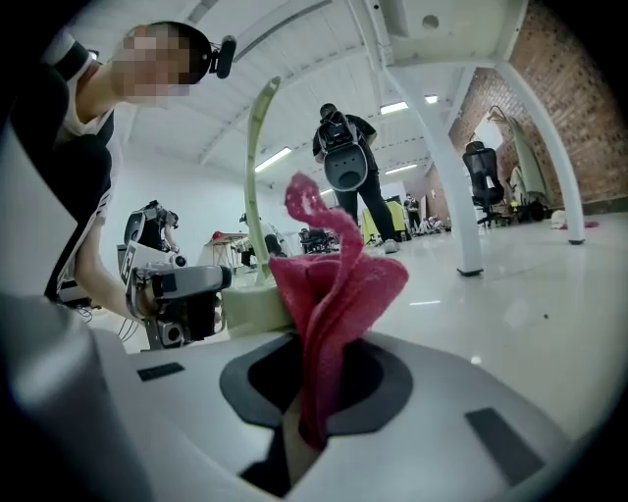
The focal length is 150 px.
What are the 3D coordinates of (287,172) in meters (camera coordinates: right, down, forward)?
(-1.017, -2.643, 4.524)

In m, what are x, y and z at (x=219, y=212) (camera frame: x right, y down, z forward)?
(-2.450, -0.977, 3.232)

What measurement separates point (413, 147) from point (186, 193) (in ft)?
21.584

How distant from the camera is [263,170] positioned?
13.214ft

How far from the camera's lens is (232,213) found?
3555 mm

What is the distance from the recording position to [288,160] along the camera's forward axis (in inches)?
152.76

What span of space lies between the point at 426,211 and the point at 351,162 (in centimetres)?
665.3

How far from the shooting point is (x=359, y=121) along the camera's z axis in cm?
109.3

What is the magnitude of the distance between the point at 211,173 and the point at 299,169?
2.706 metres

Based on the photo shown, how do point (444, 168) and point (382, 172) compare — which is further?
point (382, 172)

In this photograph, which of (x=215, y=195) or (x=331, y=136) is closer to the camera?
(x=331, y=136)

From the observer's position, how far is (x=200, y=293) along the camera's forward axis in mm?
112

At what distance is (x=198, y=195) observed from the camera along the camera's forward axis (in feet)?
9.143

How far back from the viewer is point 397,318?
20.8 cm

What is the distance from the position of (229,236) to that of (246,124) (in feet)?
7.402

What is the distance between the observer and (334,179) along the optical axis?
108.1cm

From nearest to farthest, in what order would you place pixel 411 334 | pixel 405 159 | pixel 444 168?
1. pixel 411 334
2. pixel 444 168
3. pixel 405 159

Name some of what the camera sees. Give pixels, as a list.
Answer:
- red cloth (329, 284)
